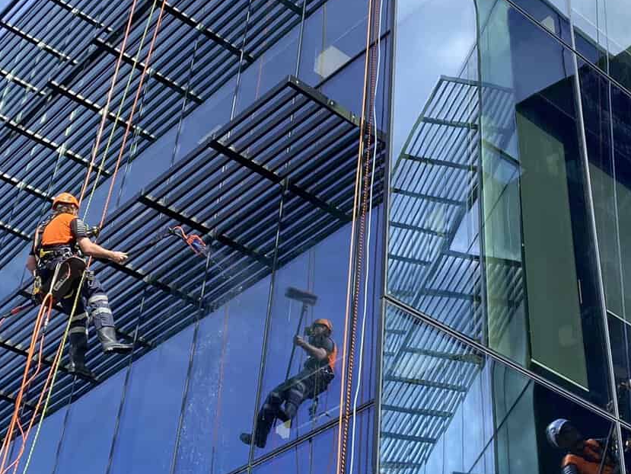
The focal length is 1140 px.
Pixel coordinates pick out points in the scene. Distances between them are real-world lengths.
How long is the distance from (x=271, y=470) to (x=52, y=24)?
11228 millimetres

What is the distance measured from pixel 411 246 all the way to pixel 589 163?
2.79m

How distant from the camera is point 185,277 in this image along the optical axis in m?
13.1

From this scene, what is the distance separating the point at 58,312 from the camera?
561 inches

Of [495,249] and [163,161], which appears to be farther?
[163,161]

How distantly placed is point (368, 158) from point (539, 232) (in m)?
1.74

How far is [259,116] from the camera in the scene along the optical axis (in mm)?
11719

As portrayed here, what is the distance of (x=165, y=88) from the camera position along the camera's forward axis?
1702 centimetres

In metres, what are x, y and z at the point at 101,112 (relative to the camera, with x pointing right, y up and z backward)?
(-3.30, 1.95, -18.08)

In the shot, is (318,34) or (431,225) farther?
(318,34)

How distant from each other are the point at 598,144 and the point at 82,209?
9039 mm

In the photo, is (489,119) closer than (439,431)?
No

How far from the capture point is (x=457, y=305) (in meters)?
9.41

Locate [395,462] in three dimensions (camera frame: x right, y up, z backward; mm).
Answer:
(608, -1685, -8649)

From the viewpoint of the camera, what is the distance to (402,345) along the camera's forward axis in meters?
9.10

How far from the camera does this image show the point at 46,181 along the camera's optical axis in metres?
19.0

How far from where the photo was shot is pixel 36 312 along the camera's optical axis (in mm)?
15707

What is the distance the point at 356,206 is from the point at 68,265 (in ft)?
11.0

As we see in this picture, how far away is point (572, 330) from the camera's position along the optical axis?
1001cm

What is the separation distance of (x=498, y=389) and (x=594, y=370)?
1.21 m

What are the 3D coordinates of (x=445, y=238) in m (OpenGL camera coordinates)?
(1.11, -0.02, -9.69)

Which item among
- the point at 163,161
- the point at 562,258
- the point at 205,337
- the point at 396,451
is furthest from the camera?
the point at 163,161

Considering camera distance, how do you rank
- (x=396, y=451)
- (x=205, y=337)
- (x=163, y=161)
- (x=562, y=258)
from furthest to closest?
1. (x=163, y=161)
2. (x=205, y=337)
3. (x=562, y=258)
4. (x=396, y=451)
